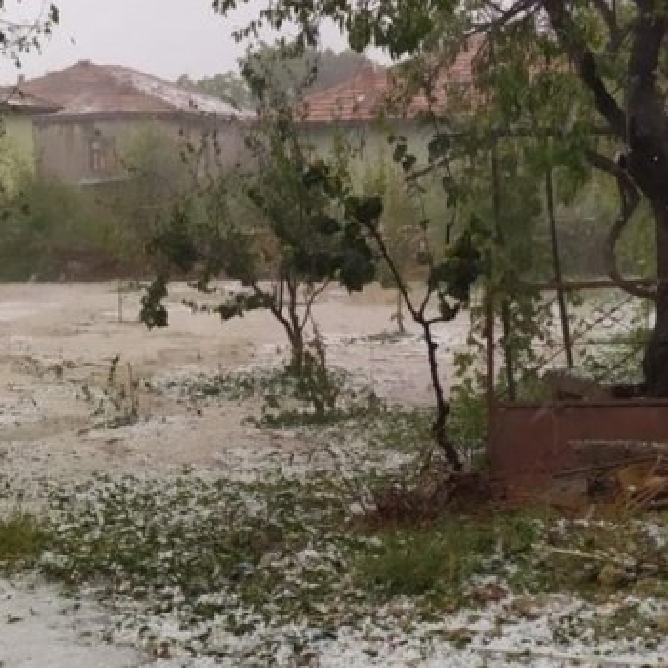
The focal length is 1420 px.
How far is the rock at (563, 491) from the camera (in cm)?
658.6
